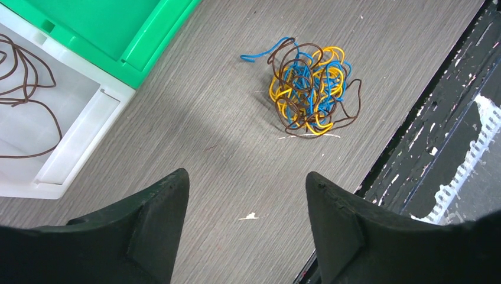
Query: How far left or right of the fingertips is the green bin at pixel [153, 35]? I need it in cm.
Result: Maybe 8.0 centimetres left.
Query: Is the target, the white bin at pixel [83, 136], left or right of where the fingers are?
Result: It's left for the white bin at pixel [83, 136].
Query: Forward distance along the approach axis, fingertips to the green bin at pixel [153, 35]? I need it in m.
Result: Around 0.129 metres to go.
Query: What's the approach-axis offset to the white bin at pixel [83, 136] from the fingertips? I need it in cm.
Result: Approximately 6.2 centimetres.
